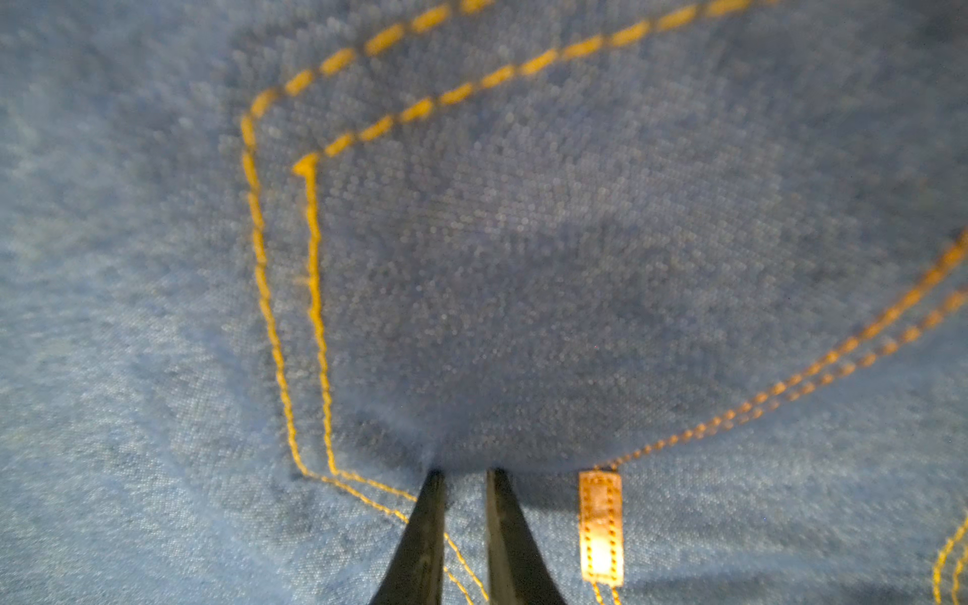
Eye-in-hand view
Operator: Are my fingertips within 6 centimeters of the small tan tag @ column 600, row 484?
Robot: Yes.
